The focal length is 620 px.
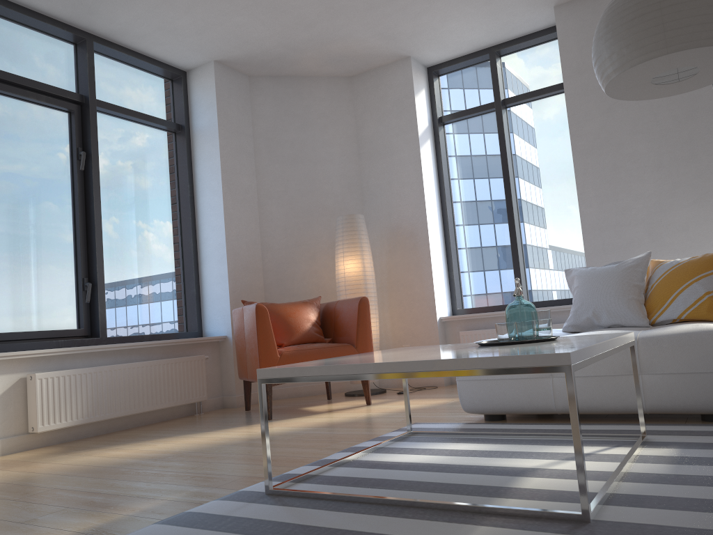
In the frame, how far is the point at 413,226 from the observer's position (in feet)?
18.3

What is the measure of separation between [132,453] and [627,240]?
3.69 m

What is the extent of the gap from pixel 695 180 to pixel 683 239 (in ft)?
1.40

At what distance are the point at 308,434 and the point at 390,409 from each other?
0.90m

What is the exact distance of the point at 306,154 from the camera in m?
5.82

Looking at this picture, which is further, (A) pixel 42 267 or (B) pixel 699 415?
(A) pixel 42 267

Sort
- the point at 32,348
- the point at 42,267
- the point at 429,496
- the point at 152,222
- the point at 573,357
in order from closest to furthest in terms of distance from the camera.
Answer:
1. the point at 573,357
2. the point at 429,496
3. the point at 32,348
4. the point at 42,267
5. the point at 152,222

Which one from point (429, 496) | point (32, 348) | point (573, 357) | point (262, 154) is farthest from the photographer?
point (262, 154)

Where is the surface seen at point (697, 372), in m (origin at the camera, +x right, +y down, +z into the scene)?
(1.51, 0.46, 2.73)

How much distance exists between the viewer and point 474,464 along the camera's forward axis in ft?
7.62

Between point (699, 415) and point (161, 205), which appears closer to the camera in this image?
point (699, 415)

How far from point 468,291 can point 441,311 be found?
1.38 ft

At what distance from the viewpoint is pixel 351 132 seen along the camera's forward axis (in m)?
5.94

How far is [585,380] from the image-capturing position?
2985mm

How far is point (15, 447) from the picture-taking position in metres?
3.70

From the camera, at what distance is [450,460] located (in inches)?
95.1

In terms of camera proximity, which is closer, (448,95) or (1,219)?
(1,219)

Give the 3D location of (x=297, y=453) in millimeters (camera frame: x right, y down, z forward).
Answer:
(-278, 877, 2917)

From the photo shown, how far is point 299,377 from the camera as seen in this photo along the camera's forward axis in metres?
2.09

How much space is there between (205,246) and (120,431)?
1.75m

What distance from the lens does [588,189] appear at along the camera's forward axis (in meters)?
4.79

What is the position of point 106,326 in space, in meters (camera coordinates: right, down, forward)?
(-1.90, 0.45, 4.70)

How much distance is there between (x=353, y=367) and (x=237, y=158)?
153 inches
